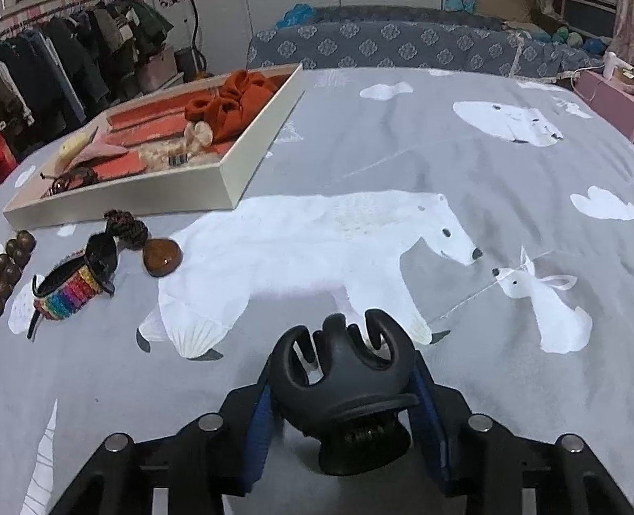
Compute the depth of the amber stone near (162,258) in camera coordinates. Measure in centimeters. Round it.
Roughly 17 cm
Which of the sofa near (394,47) and the point at (208,94) is at the greater distance from the camera?
The sofa near (394,47)
Which one is closer up, the point at (549,447) or the point at (351,193)?
The point at (549,447)
How much distance separates the camera from the point at (591,218)? Measure in centimeters. Round it.
Roughly 16 cm
What's the depth to the point at (365,59)? Measure in centimeters. Round it.
Roughly 126 cm
Please determine whether the point at (451,47) is closer to the camera than the point at (401,357).
No
If you measured straight from the sofa near (394,47) to the amber stone near (162,258) with a ruler, what would you get? Measure in centimeters. Round it.
Roughly 146 cm
